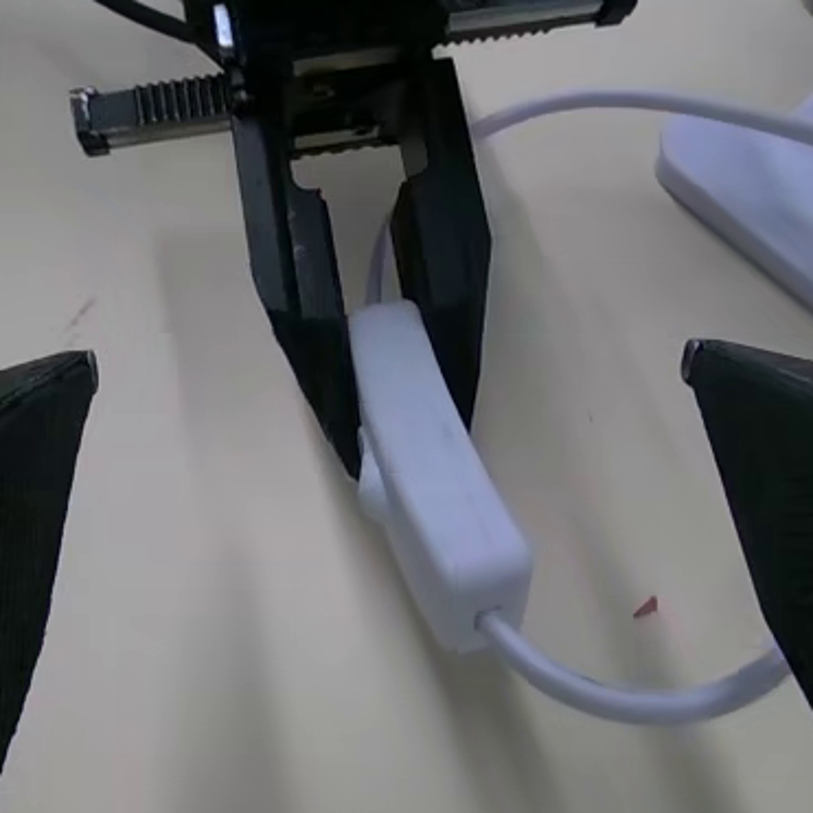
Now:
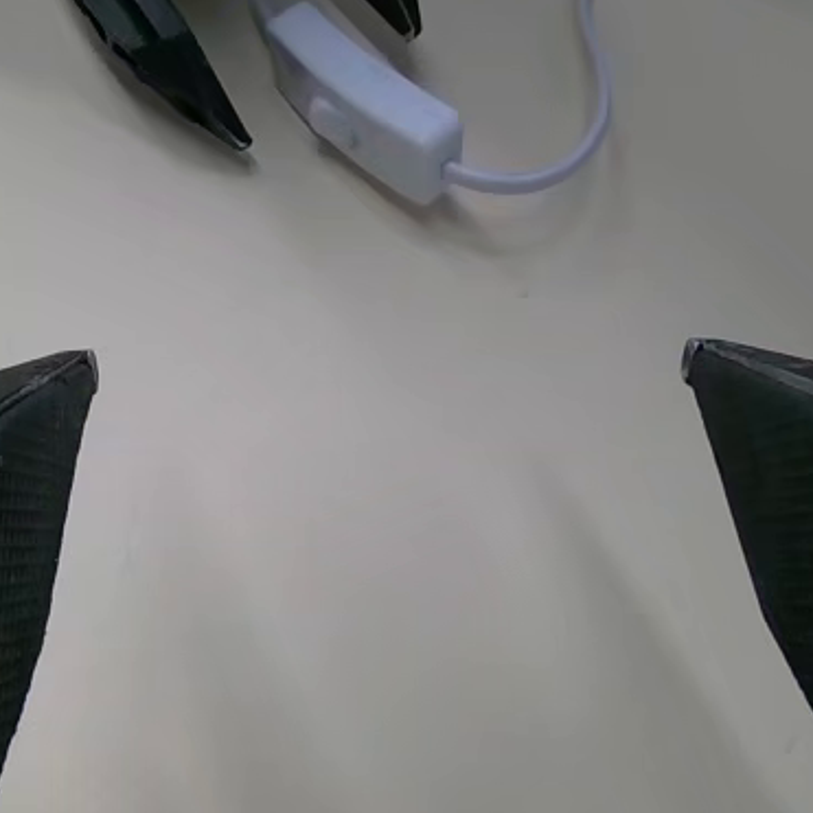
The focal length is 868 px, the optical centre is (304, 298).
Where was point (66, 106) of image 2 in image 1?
[290, 499]
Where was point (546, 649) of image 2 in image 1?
out of view
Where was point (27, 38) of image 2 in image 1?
[265, 406]
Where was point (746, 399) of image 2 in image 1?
on the gripper
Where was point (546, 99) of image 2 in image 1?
out of view
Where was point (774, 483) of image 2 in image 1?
on the gripper
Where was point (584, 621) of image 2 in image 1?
out of view
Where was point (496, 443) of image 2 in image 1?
out of view
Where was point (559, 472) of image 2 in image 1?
out of view
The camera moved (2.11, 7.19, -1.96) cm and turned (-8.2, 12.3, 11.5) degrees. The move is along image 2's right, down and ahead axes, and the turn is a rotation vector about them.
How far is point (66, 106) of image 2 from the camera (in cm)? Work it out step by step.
Match in image 1: (290, 499)
Lens distortion: small
Corrected for the turn = (290, 499) rotated by (8.2, -12.3, -11.5) degrees = (132, 392)
Shift in y = 392 - 106 = 286 px
Pixels from centre = 392 - 298 = 94 px
Depth = (focal length * move down - pixels from centre * move ahead) / shift = (868 * 7.19 - 94 * (-1.96)) / 286 = (6240.92 - (-184.24)) / 286 = 6425.16 / 286 = 22.5 cm
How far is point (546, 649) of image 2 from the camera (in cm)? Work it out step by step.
Match in image 1: out of view, so can't triangulate
Depth by eye ≈ 17.4 cm
